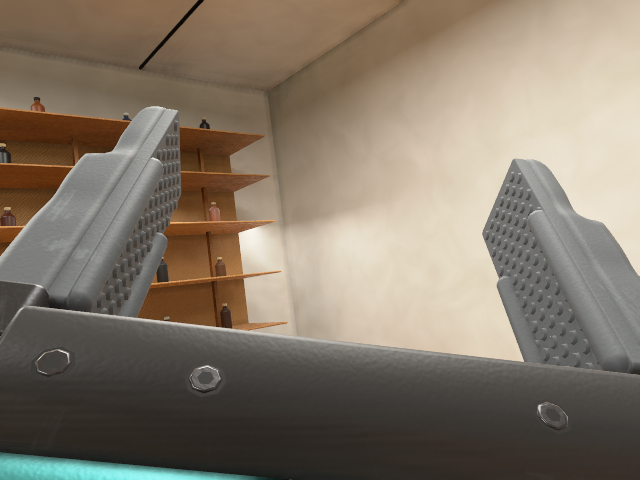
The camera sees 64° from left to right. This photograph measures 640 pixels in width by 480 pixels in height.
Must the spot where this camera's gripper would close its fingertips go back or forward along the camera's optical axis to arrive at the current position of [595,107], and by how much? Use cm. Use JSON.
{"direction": "forward", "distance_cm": 289.7}

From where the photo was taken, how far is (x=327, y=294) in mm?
5022

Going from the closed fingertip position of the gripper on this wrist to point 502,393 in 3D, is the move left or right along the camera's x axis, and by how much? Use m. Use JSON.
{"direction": "right", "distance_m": 0.017}

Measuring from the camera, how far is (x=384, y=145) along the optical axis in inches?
171.61

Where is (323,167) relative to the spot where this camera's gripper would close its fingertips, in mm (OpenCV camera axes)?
(28, -688, 4832)

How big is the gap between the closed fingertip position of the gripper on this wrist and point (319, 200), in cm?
491.4

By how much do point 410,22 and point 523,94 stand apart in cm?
121.6

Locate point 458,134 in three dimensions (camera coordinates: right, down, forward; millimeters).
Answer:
(1027, -783, 3789)

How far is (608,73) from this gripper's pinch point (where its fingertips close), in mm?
3431

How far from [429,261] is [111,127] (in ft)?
8.616

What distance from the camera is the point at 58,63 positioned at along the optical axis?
169.14 inches

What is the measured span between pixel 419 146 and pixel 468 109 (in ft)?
1.645

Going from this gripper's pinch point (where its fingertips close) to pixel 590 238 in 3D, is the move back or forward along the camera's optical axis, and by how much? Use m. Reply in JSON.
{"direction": "back", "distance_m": 0.036}

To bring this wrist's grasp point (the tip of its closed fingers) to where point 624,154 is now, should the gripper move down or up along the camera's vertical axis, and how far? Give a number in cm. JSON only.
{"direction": "up", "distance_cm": 47.3}

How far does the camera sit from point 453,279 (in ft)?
12.729

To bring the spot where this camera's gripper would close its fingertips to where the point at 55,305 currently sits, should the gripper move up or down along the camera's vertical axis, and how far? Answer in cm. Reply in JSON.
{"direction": "down", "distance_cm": 3.0}

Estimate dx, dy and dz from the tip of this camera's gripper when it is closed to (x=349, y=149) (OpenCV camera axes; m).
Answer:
(0.264, -0.812, 4.540)

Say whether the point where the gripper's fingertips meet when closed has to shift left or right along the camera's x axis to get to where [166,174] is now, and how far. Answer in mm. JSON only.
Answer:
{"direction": "left", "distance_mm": 46}

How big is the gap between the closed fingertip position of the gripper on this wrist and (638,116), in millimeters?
3329

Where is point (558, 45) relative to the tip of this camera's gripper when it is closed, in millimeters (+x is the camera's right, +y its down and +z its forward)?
(1488, -1200, 3048)
